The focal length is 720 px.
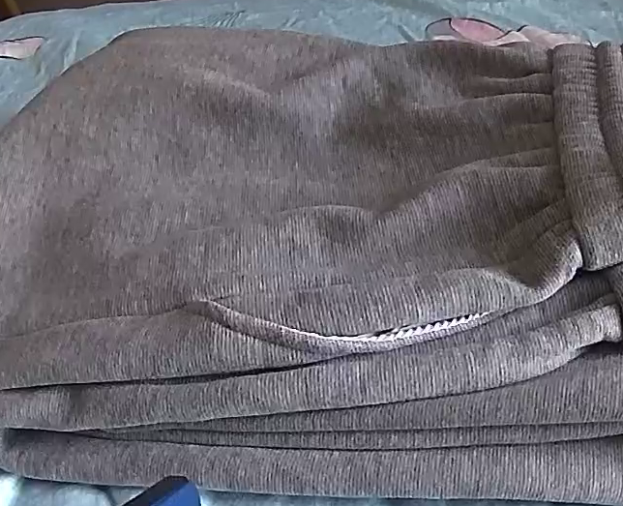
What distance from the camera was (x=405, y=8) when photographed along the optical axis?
0.56m

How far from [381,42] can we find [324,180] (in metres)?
0.25

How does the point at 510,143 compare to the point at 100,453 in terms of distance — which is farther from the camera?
the point at 510,143

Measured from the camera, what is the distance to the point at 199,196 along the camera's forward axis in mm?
299

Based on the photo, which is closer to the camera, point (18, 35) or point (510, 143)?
point (510, 143)

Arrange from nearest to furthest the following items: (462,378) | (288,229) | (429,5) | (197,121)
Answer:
(462,378)
(288,229)
(197,121)
(429,5)

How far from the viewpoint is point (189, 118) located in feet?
1.08

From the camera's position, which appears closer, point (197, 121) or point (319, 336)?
point (319, 336)

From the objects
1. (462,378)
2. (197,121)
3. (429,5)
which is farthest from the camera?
(429,5)

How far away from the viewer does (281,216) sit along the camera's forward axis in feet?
0.88

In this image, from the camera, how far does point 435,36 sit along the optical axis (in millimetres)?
521

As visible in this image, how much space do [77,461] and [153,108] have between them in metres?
0.17

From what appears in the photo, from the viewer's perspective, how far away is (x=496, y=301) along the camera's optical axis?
21.9cm

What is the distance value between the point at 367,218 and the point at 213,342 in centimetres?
7.4

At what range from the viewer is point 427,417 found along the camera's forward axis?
214 millimetres

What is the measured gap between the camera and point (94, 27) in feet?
1.97

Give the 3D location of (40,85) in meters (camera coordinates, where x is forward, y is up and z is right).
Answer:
(0.531, 0.133, -0.216)

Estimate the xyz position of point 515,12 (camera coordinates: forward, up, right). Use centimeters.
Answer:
(54.6, 19.8, 15.9)

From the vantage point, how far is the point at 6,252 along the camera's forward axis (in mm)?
294

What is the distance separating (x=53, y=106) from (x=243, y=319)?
188 millimetres

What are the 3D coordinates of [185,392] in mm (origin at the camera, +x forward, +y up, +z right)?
(222, -43, -40)

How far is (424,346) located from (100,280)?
0.399 feet

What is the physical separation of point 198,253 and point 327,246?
1.80 inches
